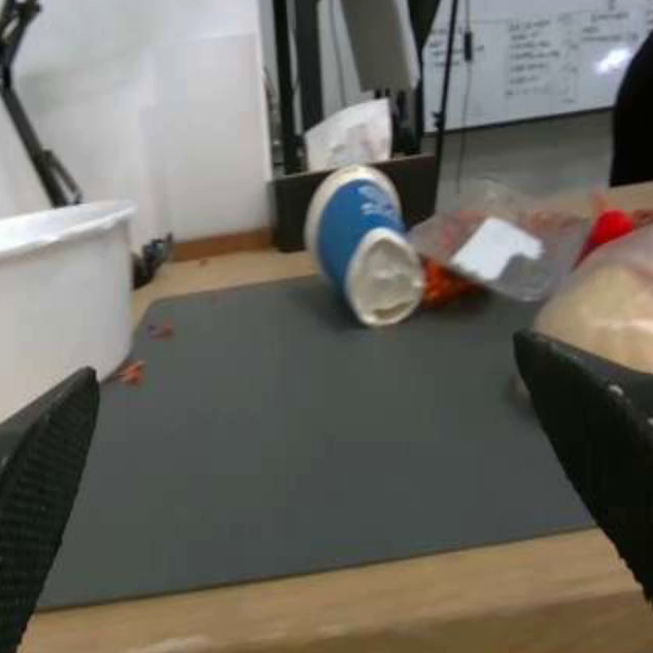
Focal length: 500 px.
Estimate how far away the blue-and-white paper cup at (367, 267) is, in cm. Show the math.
True span ~ 12.6 cm
Edges: (335, 172), (387, 325)
Span in pixels = sqrt((387 - 335)**2 + (325 - 172)**2) = 162 px
Distance from the camera = focal length * true span / span in pixels = 500 * 12.6 / 162 = 38.9 cm
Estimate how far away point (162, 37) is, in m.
0.724
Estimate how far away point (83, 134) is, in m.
0.751
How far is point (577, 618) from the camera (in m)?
0.150
